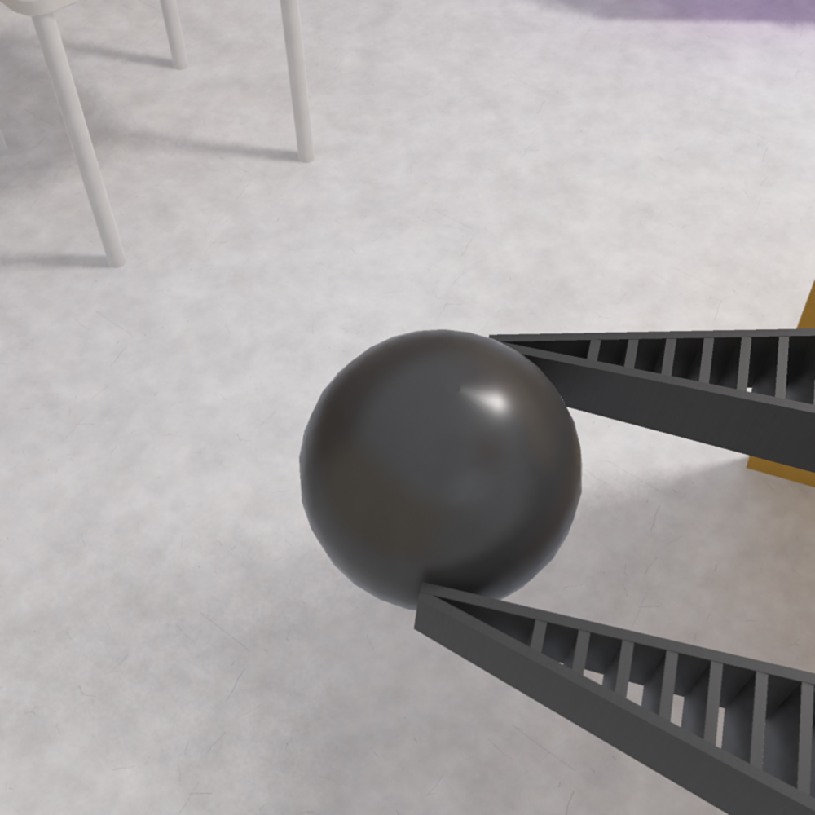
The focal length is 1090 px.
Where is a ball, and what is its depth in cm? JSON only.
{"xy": [440, 468], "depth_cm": 22.6}
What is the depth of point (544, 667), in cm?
22.3
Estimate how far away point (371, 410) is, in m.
0.233
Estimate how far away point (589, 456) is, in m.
1.456
